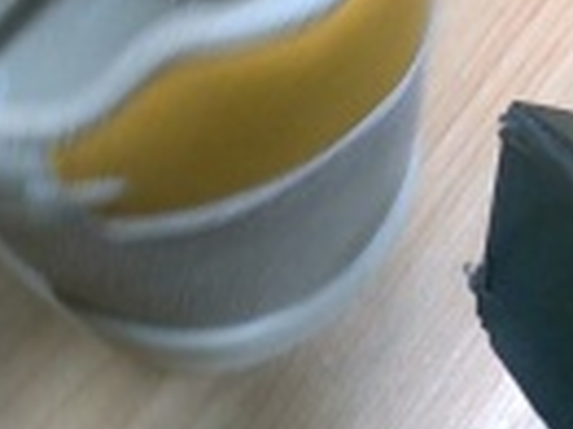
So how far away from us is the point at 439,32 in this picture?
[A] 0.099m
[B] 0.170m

B

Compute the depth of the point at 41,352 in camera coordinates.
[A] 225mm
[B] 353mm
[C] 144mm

C

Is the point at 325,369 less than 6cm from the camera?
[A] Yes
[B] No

B

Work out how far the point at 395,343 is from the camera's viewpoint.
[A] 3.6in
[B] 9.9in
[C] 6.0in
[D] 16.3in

C

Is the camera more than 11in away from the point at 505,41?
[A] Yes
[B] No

B

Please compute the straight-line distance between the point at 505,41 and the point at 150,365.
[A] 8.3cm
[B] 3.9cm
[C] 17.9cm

A

